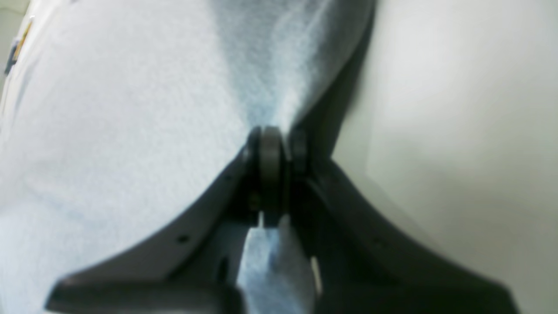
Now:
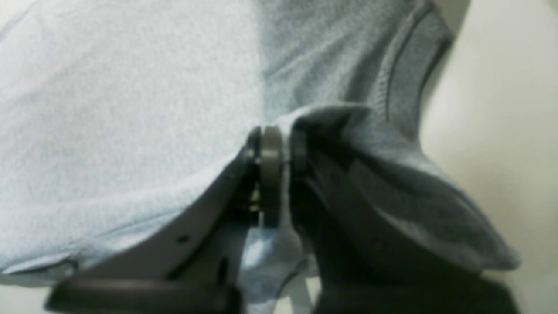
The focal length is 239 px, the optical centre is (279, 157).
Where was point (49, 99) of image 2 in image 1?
[71, 123]
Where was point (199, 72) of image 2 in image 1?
[160, 43]
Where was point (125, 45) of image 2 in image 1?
[110, 54]
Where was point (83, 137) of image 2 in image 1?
[93, 140]
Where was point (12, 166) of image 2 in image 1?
[56, 185]
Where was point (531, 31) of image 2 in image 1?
out of view
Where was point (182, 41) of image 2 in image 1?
[145, 26]
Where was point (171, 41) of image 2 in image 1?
[138, 31]
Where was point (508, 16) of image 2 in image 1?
out of view
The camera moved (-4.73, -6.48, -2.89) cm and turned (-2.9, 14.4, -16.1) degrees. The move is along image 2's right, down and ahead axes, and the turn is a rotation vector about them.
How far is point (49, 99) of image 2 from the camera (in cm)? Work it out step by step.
Same point in image 1: (71, 123)
Lens distortion: small
With the camera's turn undone = (71, 123) rotated by (2.9, -14.4, 16.1) degrees = (-44, 12)
Parallax in x = -44 - 49 = -93 px
Pixels from centre = -44 - 279 = -323 px
Depth = (focal length * move right - pixels from centre * move ahead) / parallax = (239 * (-4.73) - (-323) * (-2.89)) / (-93) = (-1130.47 - 933.47) / (-93) = -2063.94 / (-93) = 22.2 cm
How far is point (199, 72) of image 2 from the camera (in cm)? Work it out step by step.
Same point in image 1: (160, 43)
Lens distortion: small
With the camera's turn undone = (160, 43) rotated by (2.9, -14.4, 16.1) degrees = (117, -36)
Parallax in y = -36 - 72 = -108 px
Pixels from centre = -36 - 157 = -193 px
Depth = (focal length * move down - pixels from centre * move ahead) / parallax = (239 * (-6.48) - (-193) * (-2.89)) / (-108) = (-1548.72 - 557.77) / (-108) = -2106.49 / (-108) = 19.5 cm
